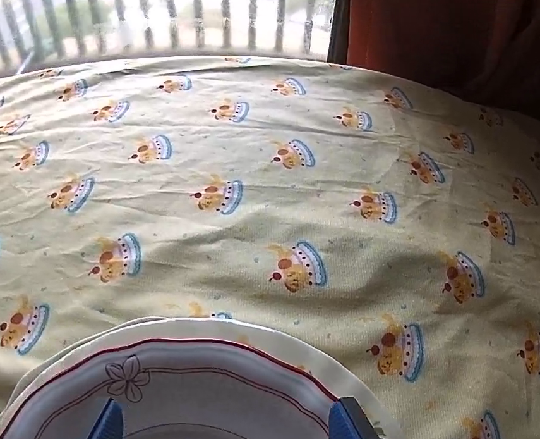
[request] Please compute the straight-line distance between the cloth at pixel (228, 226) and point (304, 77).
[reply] Roughly 9.3 inches
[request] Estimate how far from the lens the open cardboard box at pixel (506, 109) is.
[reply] This photo doesn't show any open cardboard box.
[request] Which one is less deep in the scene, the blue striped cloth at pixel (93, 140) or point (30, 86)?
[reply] I can't see the blue striped cloth here.
